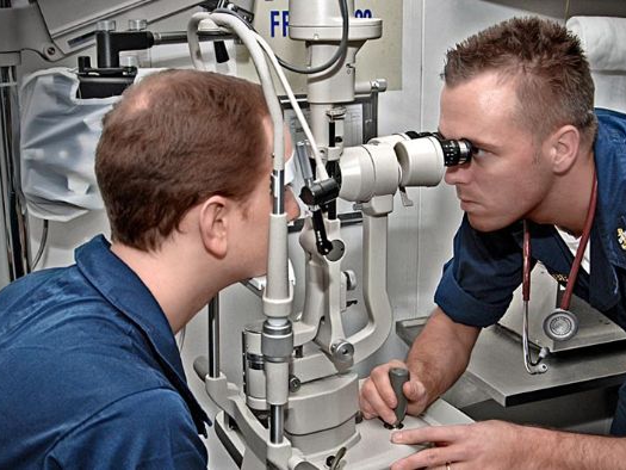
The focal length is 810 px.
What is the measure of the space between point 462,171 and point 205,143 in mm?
591

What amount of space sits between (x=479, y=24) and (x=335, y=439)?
46.4 inches

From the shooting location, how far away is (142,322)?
38.1 inches

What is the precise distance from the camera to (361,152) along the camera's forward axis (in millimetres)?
1293

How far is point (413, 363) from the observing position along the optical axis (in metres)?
1.63

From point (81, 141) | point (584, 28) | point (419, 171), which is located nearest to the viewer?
point (419, 171)

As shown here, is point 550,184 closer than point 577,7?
Yes

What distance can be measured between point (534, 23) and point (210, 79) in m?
0.66

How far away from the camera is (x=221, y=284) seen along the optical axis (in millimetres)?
1110

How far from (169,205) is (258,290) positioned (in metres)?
0.42

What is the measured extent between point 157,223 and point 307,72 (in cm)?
40

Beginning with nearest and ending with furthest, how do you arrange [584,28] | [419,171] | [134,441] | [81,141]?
1. [134,441]
2. [419,171]
3. [81,141]
4. [584,28]

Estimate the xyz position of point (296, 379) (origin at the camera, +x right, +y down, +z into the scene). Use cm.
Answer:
(-3, 24, 133)

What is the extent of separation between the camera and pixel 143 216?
1010mm

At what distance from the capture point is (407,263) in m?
2.12

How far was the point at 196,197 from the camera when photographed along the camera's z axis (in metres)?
1.01

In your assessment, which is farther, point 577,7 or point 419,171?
point 577,7

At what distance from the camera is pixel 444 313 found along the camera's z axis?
1732mm

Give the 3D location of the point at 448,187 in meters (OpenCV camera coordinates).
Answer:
(0.36, -0.12, 2.13)

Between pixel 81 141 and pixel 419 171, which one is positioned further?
pixel 81 141

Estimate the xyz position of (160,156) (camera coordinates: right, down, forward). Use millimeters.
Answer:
(-186, -95, 983)

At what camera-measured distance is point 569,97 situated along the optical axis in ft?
4.48

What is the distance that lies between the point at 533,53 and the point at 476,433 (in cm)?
64
